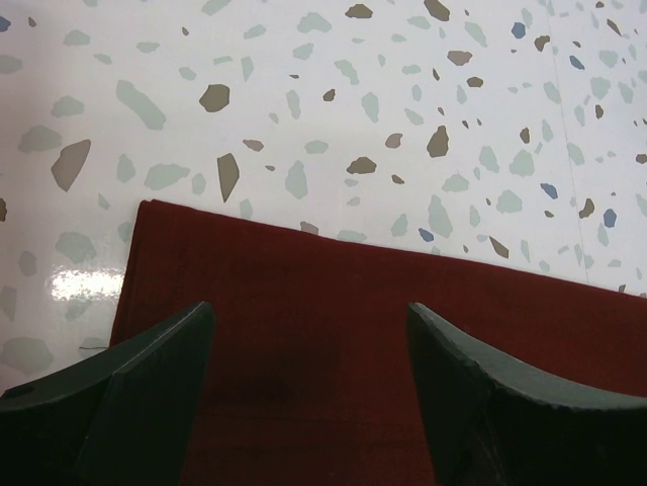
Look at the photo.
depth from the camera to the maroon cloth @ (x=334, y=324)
20.8 cm
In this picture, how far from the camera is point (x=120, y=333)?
18.0 cm
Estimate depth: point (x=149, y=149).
20.1 cm
